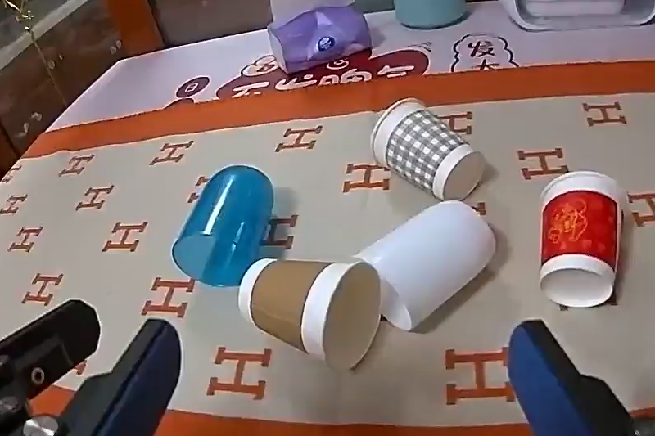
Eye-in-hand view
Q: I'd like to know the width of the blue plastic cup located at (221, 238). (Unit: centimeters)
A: about 6.8 centimeters
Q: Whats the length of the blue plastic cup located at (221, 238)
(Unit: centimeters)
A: about 11.3 centimeters
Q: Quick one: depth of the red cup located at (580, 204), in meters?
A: about 0.322 meters
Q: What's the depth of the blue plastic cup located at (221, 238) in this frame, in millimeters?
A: about 390 millimeters
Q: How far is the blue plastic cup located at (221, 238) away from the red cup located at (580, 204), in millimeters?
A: about 273 millimeters
